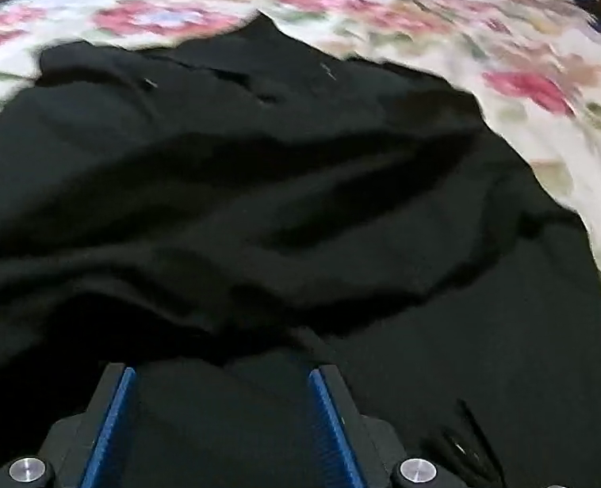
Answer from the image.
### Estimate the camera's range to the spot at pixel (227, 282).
Measured from the camera, the spot at pixel (227, 282) is 21.2 cm away.

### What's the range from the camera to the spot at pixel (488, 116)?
From where the picture was taken, the spot at pixel (488, 116) is about 45.5 cm away.

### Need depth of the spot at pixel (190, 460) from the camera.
From the viewpoint of this photo, the spot at pixel (190, 460) is 16.0 cm away.

